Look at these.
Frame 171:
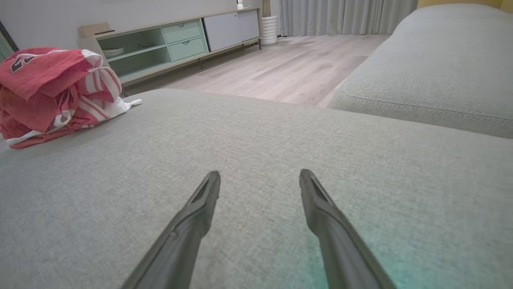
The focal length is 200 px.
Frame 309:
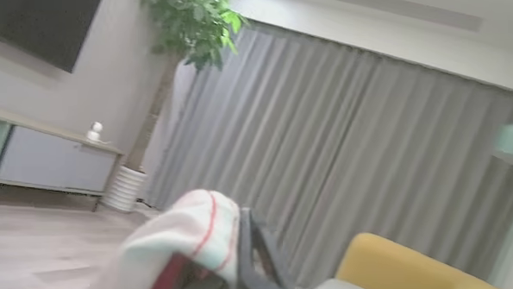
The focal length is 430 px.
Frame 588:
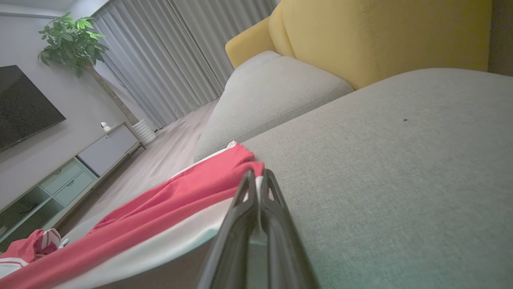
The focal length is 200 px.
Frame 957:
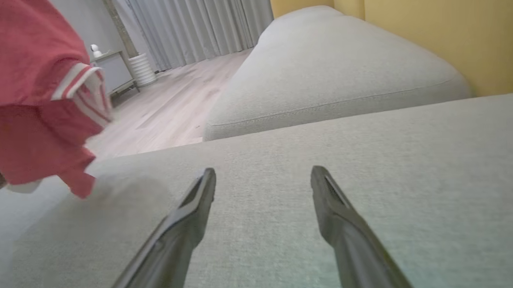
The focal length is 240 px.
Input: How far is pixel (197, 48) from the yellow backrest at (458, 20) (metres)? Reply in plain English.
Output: Close to 3.6 meters.
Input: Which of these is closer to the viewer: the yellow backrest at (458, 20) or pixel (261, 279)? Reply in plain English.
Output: Should be pixel (261, 279).
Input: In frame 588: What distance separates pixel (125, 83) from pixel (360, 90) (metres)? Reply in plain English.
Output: Estimated: 4.2 meters.
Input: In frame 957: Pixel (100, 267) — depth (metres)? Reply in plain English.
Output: That's 0.2 meters.
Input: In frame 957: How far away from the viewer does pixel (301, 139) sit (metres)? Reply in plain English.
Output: Its depth is about 0.3 meters.
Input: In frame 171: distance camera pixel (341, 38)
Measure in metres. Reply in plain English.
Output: The depth is 2.7 meters.
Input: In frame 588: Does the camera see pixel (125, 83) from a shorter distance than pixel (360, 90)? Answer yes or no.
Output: no
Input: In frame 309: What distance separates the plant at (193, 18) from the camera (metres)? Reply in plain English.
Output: 3.3 meters, roughly.
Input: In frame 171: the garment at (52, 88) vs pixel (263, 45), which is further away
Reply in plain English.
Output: My answer is pixel (263, 45).
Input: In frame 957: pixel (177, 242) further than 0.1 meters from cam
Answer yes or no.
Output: no
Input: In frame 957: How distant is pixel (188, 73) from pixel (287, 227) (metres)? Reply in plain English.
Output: 3.1 meters or so.
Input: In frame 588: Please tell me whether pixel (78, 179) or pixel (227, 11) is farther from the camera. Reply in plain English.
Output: Pixel (227, 11) is the farther one.
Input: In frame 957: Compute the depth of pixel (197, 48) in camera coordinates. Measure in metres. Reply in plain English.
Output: I'd estimate 3.6 meters.
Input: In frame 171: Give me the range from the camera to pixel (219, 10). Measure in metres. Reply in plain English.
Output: Roughly 2.4 meters.
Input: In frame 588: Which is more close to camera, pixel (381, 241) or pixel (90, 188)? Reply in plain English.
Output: Pixel (381, 241) is closer.
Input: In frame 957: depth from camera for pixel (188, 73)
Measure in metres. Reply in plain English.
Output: 3.0 meters or so.
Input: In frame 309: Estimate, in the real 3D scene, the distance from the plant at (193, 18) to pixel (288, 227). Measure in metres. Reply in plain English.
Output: Best guess: 1.9 meters.
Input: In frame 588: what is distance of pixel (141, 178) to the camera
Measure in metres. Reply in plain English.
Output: Roughly 1.9 meters.
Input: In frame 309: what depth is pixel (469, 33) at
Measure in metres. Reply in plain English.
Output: About 3.5 meters from the camera.
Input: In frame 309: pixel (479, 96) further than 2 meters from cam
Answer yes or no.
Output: yes
